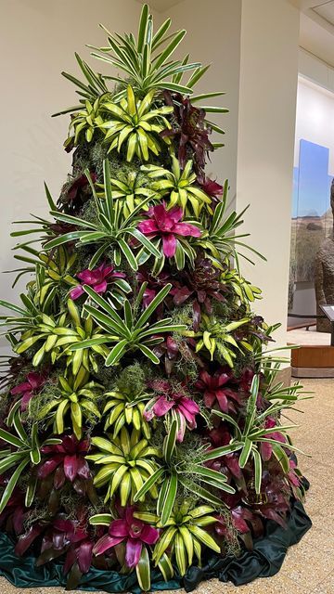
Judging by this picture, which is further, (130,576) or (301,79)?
(301,79)

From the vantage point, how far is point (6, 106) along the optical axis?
278cm

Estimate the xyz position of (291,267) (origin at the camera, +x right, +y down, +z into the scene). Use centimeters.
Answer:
(165, -39, 579)

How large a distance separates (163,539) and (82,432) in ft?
1.67

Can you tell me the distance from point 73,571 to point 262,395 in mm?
1098

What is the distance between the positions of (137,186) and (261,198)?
182 cm

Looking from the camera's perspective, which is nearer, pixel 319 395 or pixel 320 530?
pixel 320 530

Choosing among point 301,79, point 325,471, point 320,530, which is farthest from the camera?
point 301,79

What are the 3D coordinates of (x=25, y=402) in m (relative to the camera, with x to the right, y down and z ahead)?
(-0.57, 0.42, 1.75)

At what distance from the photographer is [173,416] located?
66.1 inches

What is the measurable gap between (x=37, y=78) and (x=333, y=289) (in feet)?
13.2

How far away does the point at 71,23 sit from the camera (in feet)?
10.1

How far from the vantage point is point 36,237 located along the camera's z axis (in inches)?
116

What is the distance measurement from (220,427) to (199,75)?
1586 millimetres

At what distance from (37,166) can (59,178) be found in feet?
0.60

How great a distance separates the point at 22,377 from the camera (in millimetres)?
1902

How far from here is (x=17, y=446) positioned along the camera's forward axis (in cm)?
176

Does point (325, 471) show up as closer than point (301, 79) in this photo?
Yes

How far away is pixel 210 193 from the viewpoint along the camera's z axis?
207cm

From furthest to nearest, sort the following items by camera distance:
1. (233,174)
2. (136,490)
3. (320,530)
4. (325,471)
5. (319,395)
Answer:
(319,395)
(233,174)
(325,471)
(320,530)
(136,490)

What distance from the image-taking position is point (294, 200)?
19.0 ft

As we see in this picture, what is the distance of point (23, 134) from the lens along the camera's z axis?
2.88 meters

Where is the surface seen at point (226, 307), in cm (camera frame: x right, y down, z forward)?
(27, 5, 200)
